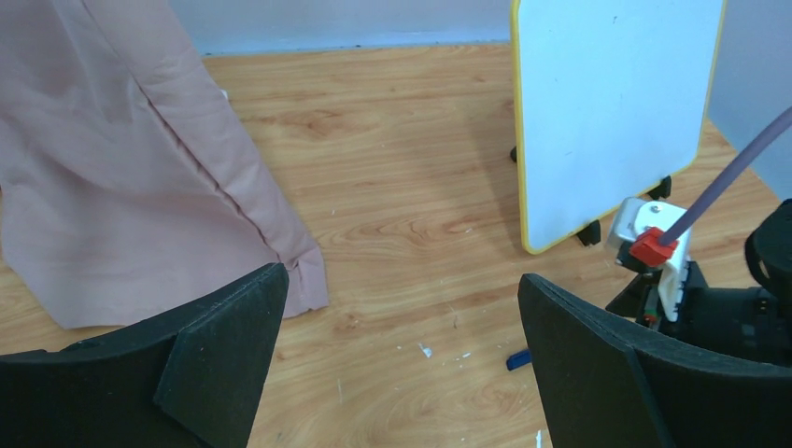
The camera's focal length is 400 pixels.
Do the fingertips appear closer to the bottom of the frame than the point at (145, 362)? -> No
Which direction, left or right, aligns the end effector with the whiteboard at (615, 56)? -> Right
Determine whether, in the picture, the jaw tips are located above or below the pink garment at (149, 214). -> Below
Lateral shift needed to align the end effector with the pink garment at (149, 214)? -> Left by 26.9 centimetres
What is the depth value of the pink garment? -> 42.0 centimetres
